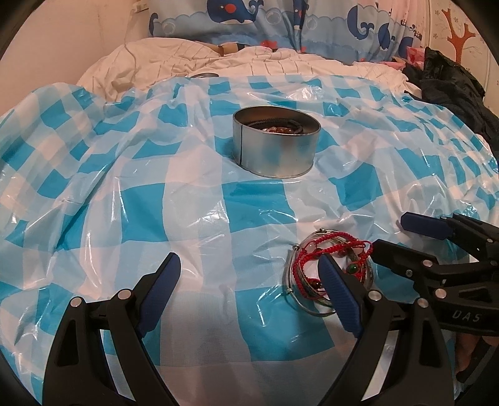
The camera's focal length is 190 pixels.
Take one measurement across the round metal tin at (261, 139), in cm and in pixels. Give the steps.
Real span ≈ 9.0 cm
Edge pixels: (232, 135), (316, 149)
Span in pixels = √((316 - 232)² + (149 - 135)²) = 85 px
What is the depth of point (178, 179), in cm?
17.2
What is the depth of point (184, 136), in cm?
25.6
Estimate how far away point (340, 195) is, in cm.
17.7
